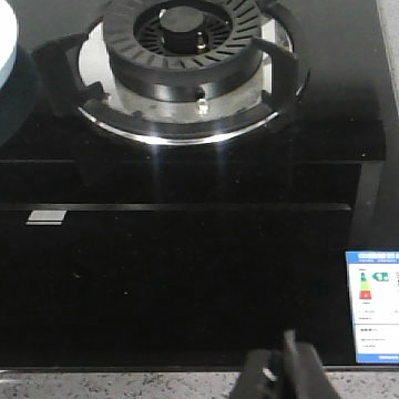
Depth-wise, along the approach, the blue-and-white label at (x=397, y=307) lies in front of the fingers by 15.9 cm.
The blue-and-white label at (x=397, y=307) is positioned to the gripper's right.
